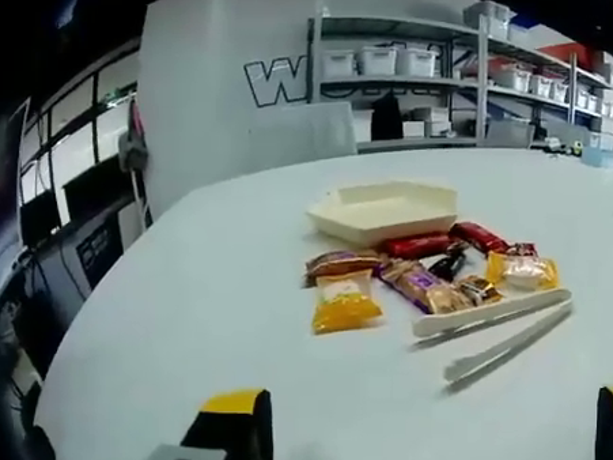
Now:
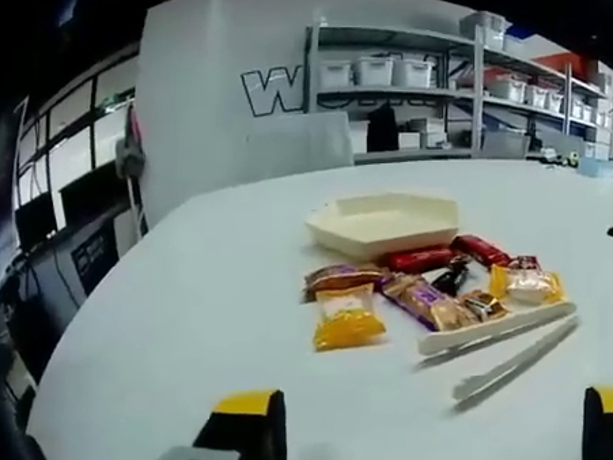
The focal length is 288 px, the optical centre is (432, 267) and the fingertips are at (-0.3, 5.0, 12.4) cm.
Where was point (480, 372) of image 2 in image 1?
[473, 354]
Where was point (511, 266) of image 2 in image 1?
[508, 252]
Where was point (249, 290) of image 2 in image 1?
[251, 277]
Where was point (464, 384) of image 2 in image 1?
[456, 366]
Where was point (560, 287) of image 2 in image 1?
[556, 274]
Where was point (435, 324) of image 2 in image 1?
[430, 307]
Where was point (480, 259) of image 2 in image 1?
[478, 245]
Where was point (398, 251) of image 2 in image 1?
[398, 237]
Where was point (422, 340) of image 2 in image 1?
[416, 323]
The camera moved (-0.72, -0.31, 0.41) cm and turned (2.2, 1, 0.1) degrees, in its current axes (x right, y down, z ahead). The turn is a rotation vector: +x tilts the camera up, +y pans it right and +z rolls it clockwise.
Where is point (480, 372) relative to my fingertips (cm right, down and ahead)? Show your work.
Match in image 1: (473, 354)
Lens distortion: too large to triangulate
Depth ≈ 18.1 cm
Right of the camera ≈ 3.1 cm
Down from the camera ≈ 7.0 cm
From the fingertips = (right, down, depth) - fingertips = (3.1, 7.0, 18.1) - (-0.3, 5.0, 12.4) = (3.4, 2.0, 5.7) cm
Between the fingers? no
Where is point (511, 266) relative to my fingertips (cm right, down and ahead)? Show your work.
Match in image 1: (508, 252)
Lens distortion: small
With the camera's turn undone = (508, 252) rotated by (-2.2, -1, -0.1) degrees = (503, 263)
Parallax in x = 503 - 511 = -8 px, too small to triangulate
Depth ≈ 30.7 cm
Right of the camera ≈ 8.6 cm
Down from the camera ≈ -0.2 cm
From the fingertips = (right, down, depth) - fingertips = (8.6, -0.2, 30.7) - (-0.3, 5.0, 12.4) = (8.9, -5.2, 18.3) cm
Between the fingers? no
